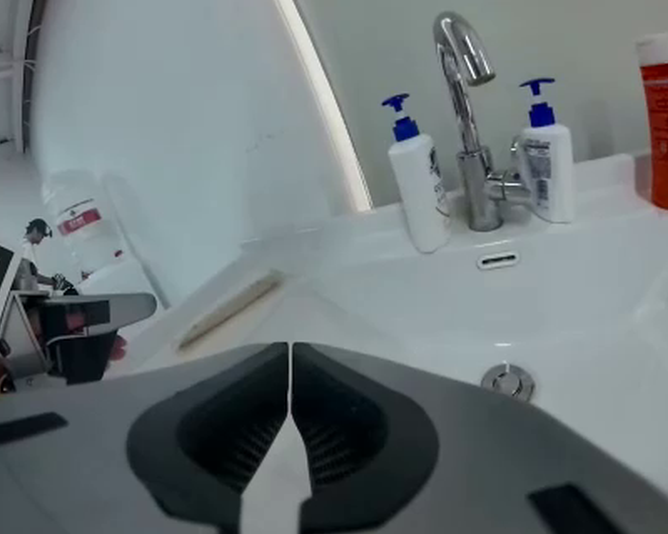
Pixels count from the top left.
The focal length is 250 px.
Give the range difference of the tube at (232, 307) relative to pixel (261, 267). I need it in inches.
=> -3.8
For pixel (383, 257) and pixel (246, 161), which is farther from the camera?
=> pixel (246, 161)
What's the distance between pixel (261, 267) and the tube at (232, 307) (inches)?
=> 4.6
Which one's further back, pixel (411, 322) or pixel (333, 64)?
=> pixel (333, 64)
